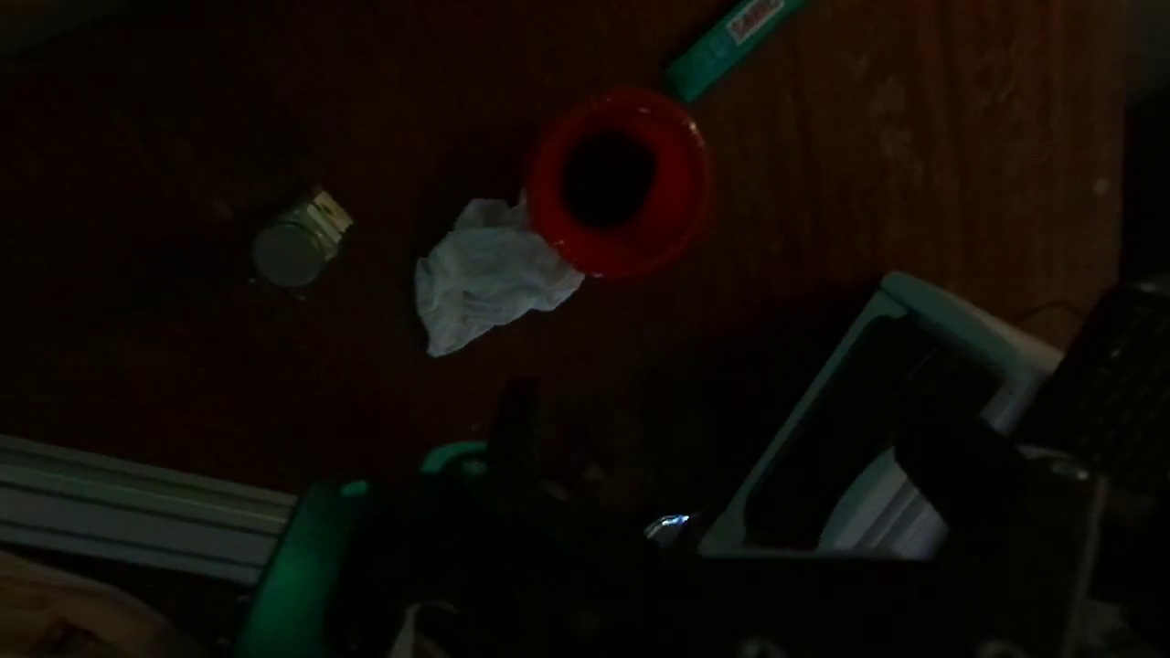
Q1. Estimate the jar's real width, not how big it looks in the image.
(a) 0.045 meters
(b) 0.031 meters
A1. (a) 0.045 meters

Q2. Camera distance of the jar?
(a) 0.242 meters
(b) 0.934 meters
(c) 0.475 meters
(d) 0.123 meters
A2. (c) 0.475 meters

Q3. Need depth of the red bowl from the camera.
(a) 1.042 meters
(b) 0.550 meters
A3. (b) 0.550 meters

